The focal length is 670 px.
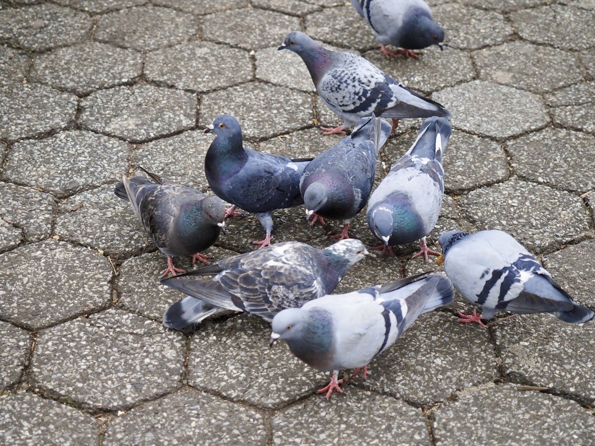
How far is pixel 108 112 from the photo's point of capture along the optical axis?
495 centimetres

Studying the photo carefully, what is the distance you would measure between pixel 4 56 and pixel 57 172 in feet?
5.21

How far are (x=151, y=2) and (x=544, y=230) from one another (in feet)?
13.1

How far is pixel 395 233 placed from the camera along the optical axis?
3754mm

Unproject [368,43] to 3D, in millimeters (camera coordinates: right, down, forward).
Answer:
(617, -1566, 5895)

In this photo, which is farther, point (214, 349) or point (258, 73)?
point (258, 73)

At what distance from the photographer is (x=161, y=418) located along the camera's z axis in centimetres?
311

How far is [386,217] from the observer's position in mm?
3689

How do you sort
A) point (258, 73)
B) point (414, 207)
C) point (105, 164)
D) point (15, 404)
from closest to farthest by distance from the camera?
1. point (15, 404)
2. point (414, 207)
3. point (105, 164)
4. point (258, 73)

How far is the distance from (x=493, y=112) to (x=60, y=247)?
3.25 m

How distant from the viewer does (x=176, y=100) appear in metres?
5.09

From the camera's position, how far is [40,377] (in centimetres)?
323

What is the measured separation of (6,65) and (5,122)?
78cm

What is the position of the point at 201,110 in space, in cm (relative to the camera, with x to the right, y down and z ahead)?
(-71, -84, 502)

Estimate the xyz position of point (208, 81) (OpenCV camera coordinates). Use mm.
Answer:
(-700, -1114, 5293)

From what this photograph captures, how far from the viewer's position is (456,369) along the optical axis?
337 cm

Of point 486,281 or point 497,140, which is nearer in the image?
point 486,281

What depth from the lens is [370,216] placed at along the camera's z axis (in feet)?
12.5

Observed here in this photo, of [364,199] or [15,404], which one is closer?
[15,404]

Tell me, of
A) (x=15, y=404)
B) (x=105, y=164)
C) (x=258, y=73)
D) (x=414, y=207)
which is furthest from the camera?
(x=258, y=73)

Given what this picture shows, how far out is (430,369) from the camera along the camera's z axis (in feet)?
11.0

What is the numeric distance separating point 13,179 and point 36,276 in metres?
0.94

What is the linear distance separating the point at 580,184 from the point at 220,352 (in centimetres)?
272
